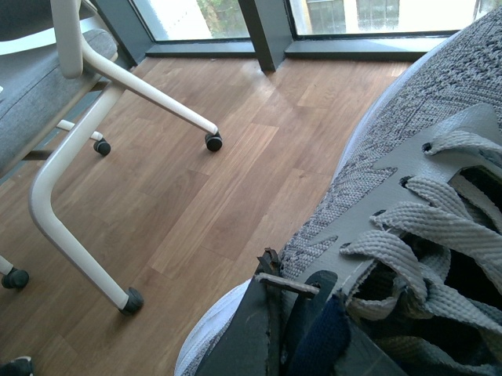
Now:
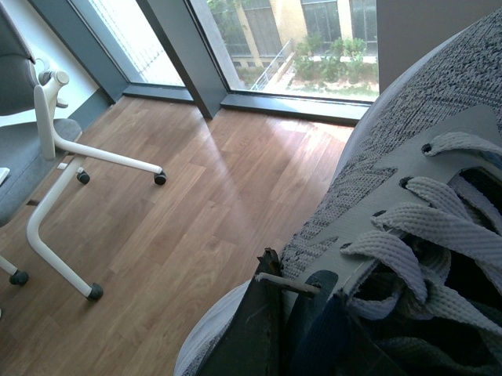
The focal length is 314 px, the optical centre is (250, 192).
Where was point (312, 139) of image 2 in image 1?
hidden
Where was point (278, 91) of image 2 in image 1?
hidden
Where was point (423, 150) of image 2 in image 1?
on the gripper
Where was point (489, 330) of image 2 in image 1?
on the gripper
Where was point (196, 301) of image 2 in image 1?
hidden
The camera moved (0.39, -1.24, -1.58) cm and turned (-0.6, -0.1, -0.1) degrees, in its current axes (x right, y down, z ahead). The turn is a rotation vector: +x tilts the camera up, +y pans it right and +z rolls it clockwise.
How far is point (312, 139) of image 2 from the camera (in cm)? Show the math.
Same point in image 1: hidden, so can't triangulate
Depth: about 117.8 cm
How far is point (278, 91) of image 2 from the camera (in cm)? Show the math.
Same point in image 1: hidden, so can't triangulate
Depth: about 141.0 cm
